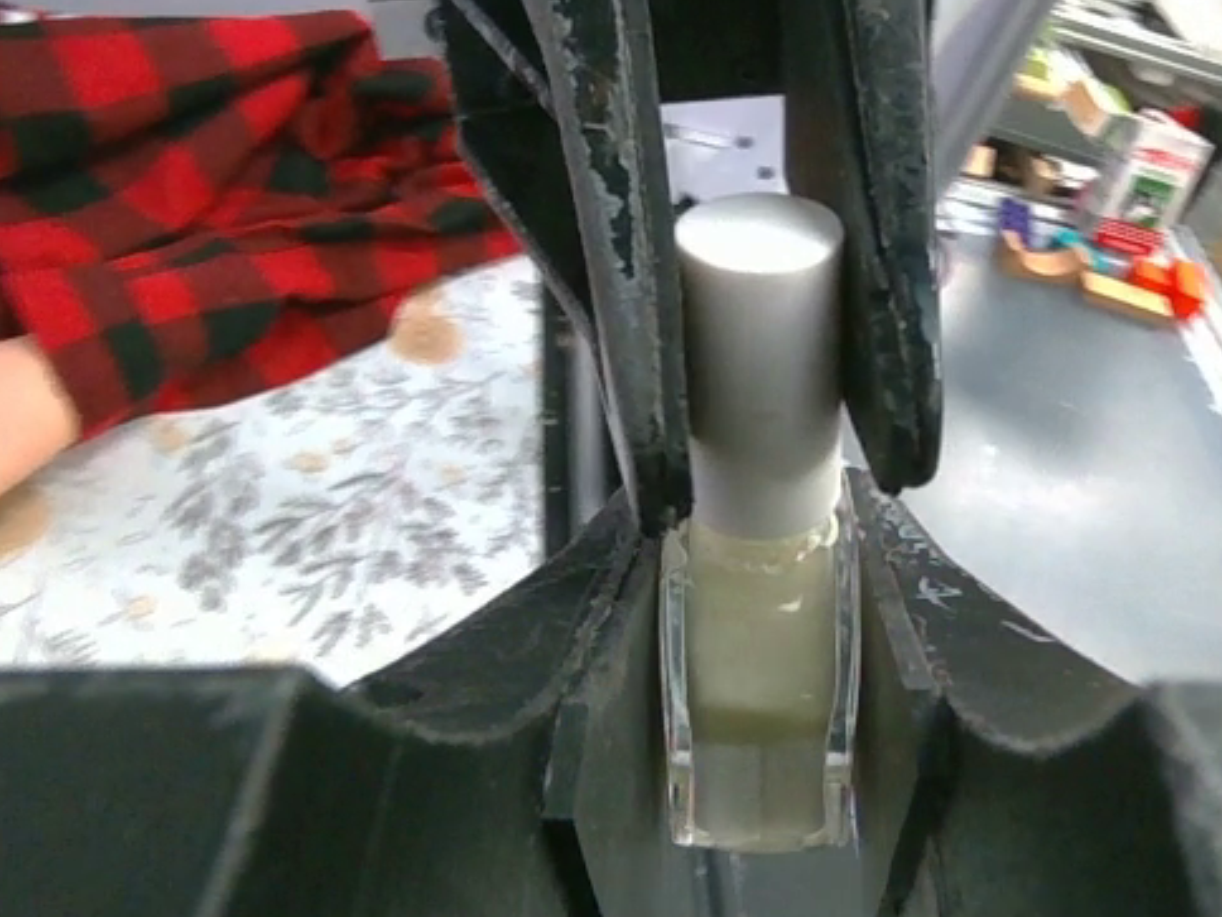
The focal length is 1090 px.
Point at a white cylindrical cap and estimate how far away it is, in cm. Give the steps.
Location: (758, 241)
Opposite edges: (759, 195), (759, 539)
Span in pixels = 539 - 195 = 344 px
True span ~ 3.4 cm
Distance = focal length * true span / span in pixels = 1090 * 3.4 / 344 = 10.8 cm
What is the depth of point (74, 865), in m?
0.030
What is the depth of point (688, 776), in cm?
11.1
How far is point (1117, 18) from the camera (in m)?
1.336
